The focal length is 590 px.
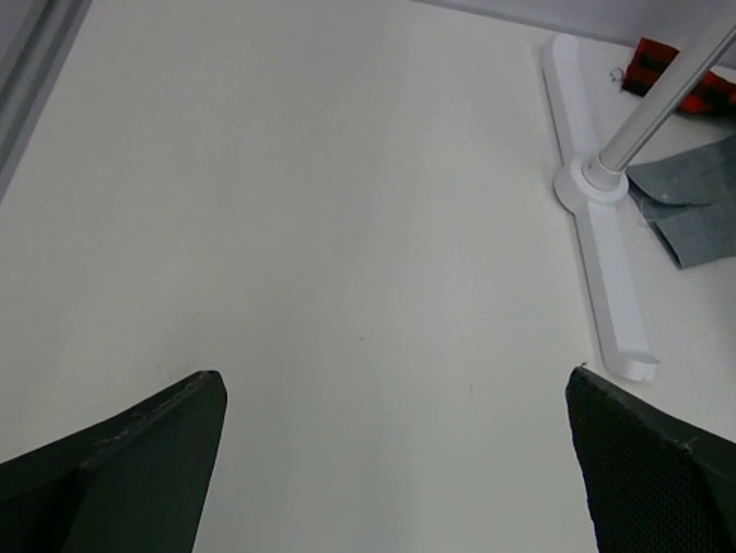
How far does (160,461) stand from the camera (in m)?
0.11

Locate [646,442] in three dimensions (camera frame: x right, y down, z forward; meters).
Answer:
(0.048, 0.029, 0.099)

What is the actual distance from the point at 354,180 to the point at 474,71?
197 millimetres

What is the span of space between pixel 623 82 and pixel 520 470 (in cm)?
43.7

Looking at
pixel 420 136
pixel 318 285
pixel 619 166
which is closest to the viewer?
pixel 318 285

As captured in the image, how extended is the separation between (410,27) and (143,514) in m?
0.59

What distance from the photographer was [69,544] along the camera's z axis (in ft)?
0.26

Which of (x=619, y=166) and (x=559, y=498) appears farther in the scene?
(x=619, y=166)

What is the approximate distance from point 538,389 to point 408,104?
0.29 metres

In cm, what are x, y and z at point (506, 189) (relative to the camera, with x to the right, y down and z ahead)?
(12.2, -7.7, 52.0)

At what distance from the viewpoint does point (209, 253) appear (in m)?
0.44

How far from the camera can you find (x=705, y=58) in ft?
1.28

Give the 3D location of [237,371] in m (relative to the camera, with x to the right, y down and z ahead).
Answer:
(-0.088, 0.064, 0.396)

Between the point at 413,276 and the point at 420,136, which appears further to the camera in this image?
the point at 420,136

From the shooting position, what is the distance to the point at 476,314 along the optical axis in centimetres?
44.9

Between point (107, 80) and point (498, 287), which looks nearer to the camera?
point (498, 287)

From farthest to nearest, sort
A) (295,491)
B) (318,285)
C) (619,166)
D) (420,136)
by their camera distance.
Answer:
(420,136) → (619,166) → (318,285) → (295,491)

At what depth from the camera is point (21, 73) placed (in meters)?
0.52

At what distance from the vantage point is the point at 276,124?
1.688ft

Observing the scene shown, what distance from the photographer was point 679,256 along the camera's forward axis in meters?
0.51

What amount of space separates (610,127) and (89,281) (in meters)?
0.49

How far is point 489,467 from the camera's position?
0.39 m

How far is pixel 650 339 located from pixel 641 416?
1.311ft
